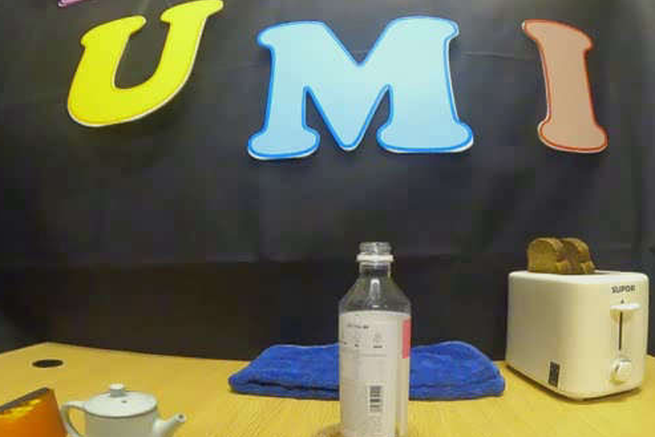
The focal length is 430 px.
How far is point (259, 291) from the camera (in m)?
0.645
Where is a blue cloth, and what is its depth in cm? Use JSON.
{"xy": [291, 371], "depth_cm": 53.8}
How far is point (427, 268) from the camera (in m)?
0.633
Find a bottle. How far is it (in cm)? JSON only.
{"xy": [374, 311], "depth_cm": 33.7}
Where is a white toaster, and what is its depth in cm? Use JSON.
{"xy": [574, 314], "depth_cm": 43.5}
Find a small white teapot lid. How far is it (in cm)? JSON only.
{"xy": [120, 404], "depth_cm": 26.7}
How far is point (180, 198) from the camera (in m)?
0.628
